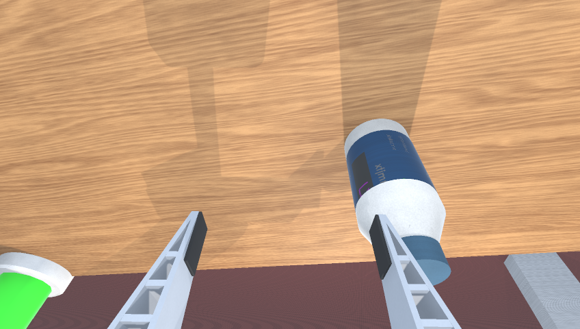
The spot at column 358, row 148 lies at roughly 18.9 cm from the camera.
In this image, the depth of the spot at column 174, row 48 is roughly 17.3 cm.
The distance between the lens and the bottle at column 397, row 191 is 14.6 cm.
